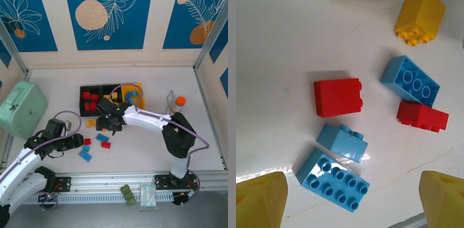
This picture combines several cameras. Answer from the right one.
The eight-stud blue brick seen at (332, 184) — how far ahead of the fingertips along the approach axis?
5.6 cm
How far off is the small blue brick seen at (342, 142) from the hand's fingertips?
6.5 cm
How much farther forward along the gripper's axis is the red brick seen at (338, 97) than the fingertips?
8.8 cm
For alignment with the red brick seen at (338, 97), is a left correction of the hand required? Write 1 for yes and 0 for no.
1
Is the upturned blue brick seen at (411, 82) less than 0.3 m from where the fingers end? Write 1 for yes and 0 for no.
1
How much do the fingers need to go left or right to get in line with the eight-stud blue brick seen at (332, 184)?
1.7 cm left
